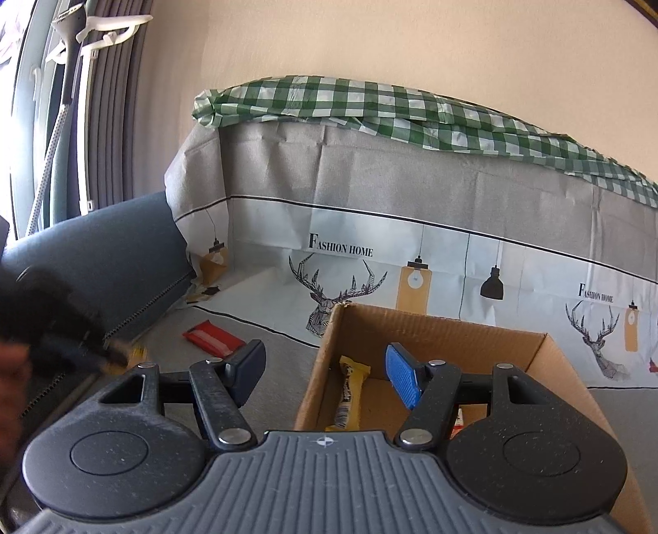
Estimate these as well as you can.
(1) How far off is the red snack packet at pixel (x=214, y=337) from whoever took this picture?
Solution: Close to 429 millimeters.
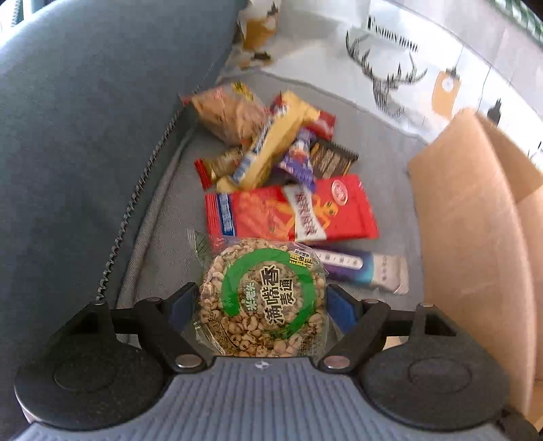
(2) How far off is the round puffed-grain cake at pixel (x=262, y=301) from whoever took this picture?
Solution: Close to 122 millimeters.
